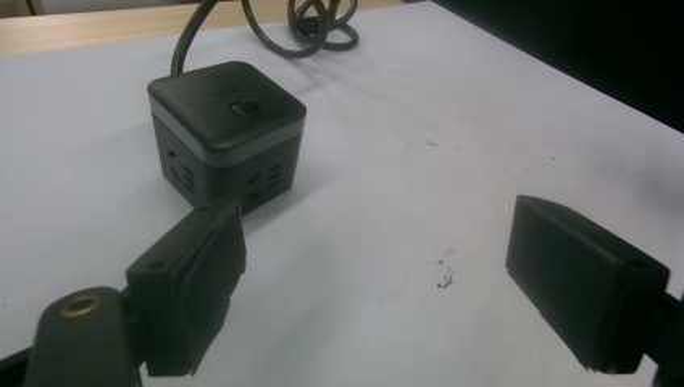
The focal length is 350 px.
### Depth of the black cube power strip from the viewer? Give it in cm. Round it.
In camera coordinates, the black cube power strip has a depth of 15cm.

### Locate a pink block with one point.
I can't answer that: there isn't a pink block in the photo.

